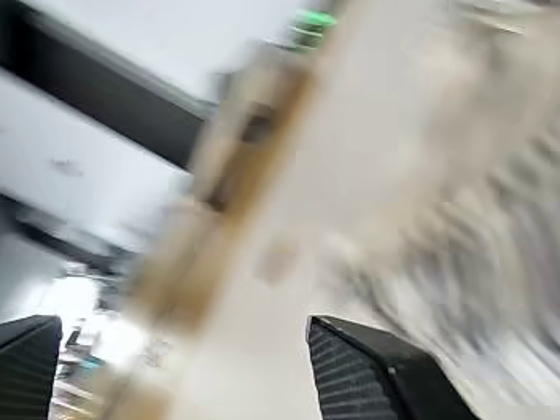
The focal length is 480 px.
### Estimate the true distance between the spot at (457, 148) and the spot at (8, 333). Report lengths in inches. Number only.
9.1

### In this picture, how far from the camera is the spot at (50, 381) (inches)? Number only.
3.4

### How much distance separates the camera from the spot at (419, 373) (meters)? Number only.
0.070

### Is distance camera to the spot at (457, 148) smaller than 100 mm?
Nope.

